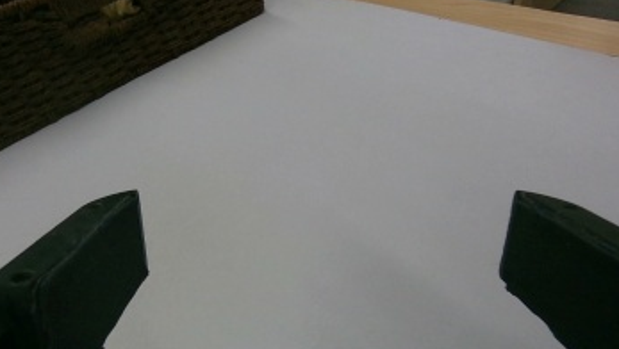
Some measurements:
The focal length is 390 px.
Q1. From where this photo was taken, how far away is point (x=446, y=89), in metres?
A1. 0.322 metres

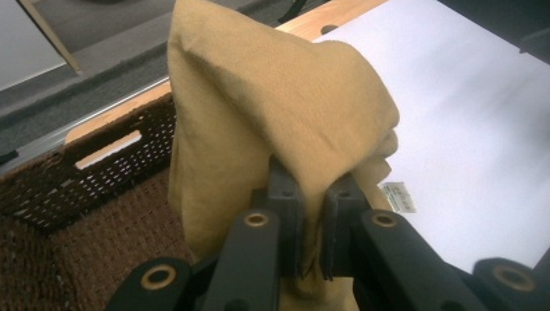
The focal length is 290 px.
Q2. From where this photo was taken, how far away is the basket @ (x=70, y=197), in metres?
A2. 0.359 metres

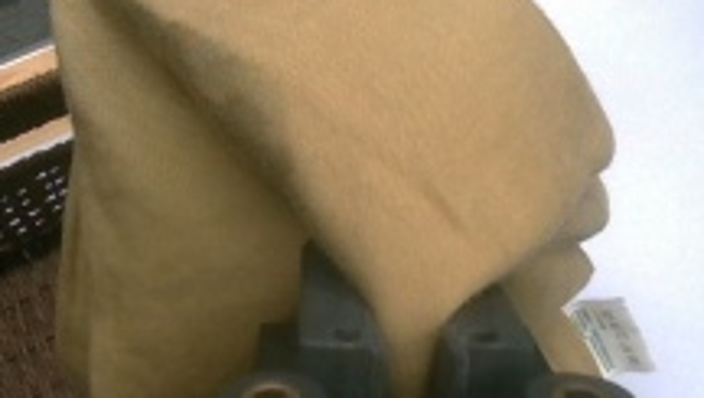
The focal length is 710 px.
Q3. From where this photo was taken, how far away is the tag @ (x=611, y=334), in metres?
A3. 0.408 metres

